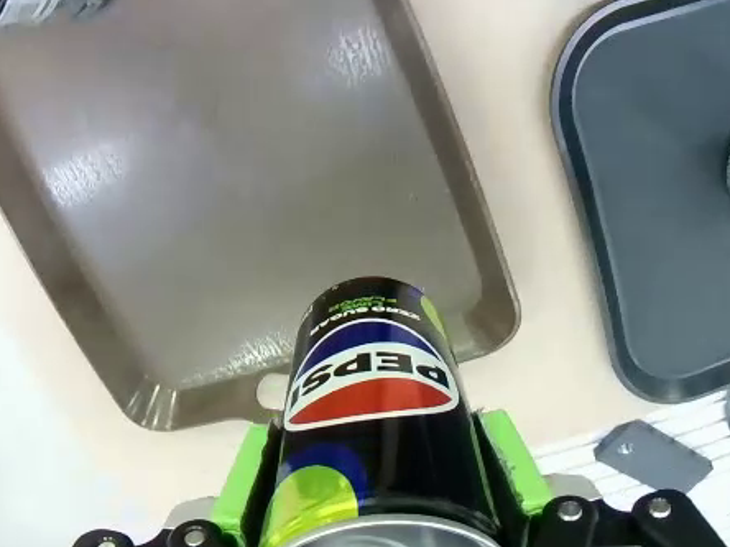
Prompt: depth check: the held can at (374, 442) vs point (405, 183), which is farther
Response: point (405, 183)

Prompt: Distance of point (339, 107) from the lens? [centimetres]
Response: 31.6

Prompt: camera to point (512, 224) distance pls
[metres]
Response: 0.339

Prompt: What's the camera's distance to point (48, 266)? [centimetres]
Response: 36.6

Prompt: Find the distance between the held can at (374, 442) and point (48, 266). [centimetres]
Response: 34.0

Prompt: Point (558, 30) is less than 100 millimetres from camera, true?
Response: Nope.

